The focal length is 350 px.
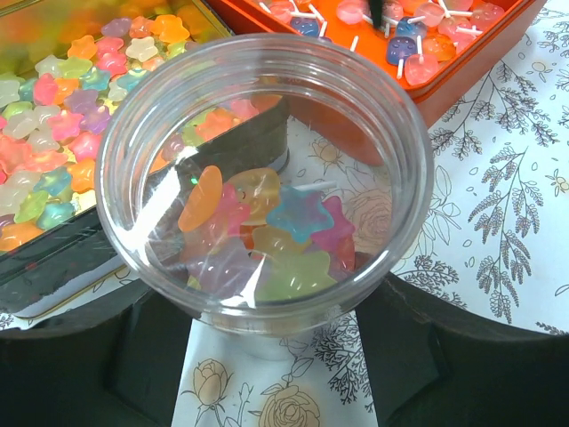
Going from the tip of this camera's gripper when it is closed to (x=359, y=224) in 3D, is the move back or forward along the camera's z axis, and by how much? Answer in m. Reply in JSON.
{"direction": "back", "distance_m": 0.037}

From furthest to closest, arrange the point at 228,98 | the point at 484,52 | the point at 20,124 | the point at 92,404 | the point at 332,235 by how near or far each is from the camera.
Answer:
1. the point at 20,124
2. the point at 484,52
3. the point at 332,235
4. the point at 228,98
5. the point at 92,404

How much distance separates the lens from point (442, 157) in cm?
20.8

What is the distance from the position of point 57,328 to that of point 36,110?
20.5 cm

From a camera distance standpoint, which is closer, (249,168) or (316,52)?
(316,52)

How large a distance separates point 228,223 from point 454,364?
7.2 cm

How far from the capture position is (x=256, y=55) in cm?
8.2

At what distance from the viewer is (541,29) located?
0.836 feet

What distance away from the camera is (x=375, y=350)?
110 millimetres

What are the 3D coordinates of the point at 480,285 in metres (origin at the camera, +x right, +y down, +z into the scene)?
(0.103, 0.035, 0.175)

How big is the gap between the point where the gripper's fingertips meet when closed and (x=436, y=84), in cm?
11.2

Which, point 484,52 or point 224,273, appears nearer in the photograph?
point 224,273

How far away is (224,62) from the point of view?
0.082 m

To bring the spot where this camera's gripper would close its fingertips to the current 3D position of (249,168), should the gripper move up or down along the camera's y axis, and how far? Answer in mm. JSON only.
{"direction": "up", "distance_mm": 34}

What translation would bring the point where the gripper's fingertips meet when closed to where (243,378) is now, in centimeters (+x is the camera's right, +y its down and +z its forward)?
(-1.4, 5.6, 1.0)

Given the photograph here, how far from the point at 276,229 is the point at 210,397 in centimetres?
9.4

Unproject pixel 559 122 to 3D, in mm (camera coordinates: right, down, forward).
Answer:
(179, -60, 218)

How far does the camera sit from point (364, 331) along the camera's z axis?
122 mm

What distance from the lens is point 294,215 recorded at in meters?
0.114

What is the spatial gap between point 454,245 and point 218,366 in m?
0.136

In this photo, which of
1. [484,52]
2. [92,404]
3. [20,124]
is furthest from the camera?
[20,124]

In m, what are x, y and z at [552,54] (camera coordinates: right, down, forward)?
(0.194, -0.114, 0.244)

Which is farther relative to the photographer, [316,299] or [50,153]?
[50,153]

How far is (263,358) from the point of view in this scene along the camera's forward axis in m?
0.163

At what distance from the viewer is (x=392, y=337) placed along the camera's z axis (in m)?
0.094

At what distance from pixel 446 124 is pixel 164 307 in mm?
201

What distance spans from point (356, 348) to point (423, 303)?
0.283 feet
